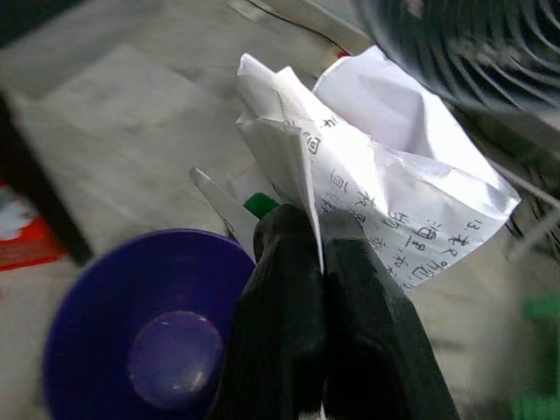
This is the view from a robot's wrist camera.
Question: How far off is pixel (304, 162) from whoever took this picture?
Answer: 6.9 centimetres

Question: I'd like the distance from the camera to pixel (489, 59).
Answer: 25.2 centimetres

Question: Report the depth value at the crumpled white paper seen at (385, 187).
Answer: 8.9 centimetres

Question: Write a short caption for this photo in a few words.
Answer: Gripper holding crumpled handwritten paper

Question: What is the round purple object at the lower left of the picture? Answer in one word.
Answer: Bucket

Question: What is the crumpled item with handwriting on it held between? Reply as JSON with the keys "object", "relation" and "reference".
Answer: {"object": "crumpled paper", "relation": "held between", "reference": "black gripper fingers"}

